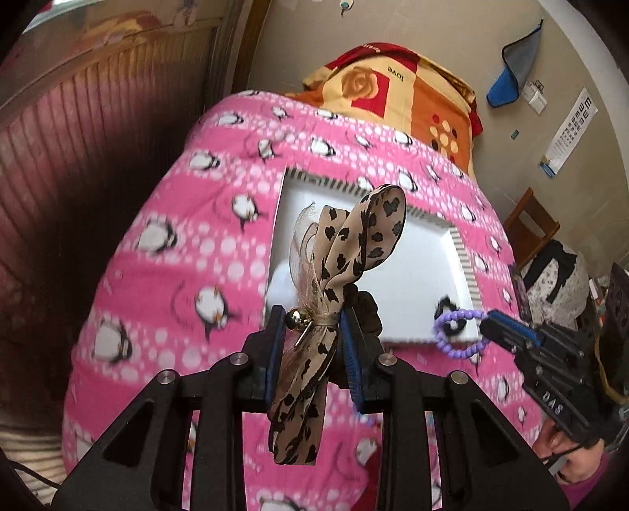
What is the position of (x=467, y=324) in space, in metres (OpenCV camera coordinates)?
(0.252, 0.108, 0.322)

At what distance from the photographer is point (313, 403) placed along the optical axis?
9.7 centimetres

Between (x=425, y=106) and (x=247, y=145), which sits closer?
(x=247, y=145)

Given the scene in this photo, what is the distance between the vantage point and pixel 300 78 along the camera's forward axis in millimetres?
653

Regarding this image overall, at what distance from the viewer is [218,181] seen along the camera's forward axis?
1.011 feet

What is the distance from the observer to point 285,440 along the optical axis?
0.087 m

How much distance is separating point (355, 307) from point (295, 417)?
0.066m

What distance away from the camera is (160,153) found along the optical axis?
1.435 ft

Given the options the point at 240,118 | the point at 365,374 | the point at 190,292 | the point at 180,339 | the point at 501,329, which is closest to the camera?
the point at 365,374

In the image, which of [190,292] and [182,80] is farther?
[182,80]

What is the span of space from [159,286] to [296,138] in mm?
355

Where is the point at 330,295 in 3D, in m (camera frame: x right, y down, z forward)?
(0.009, 0.018, 0.117)

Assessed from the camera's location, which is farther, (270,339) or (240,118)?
(240,118)

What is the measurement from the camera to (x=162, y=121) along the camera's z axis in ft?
1.267

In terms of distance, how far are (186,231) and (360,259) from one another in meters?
0.225

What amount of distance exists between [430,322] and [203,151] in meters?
0.423

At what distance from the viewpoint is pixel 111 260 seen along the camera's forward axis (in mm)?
211

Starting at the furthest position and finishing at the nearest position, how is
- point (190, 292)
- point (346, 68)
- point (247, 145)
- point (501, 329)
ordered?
point (346, 68) > point (247, 145) > point (190, 292) > point (501, 329)

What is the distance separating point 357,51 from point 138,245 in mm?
735

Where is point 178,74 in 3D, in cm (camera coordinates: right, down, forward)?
(-27.9, -38.7, 34.4)

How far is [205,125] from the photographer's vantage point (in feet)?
1.276

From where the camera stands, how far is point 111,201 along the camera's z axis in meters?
0.313

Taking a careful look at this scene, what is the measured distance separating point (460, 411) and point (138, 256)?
29.5 centimetres
